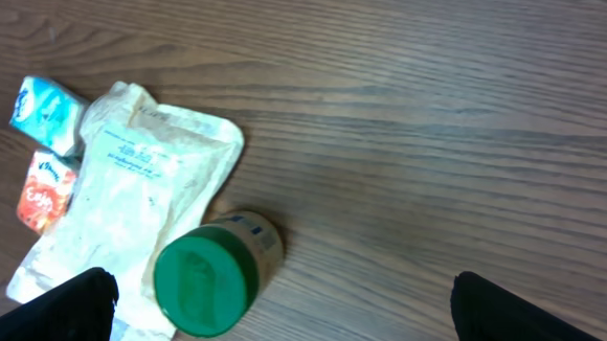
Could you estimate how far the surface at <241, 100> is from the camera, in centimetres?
28.1 centimetres

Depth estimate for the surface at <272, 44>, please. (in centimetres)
27.2 centimetres

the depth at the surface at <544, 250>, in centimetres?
24.1 centimetres

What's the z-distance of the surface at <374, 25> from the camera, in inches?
10.0 inches

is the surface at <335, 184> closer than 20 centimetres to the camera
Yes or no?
no

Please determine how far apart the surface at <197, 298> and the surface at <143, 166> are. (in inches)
4.6 inches

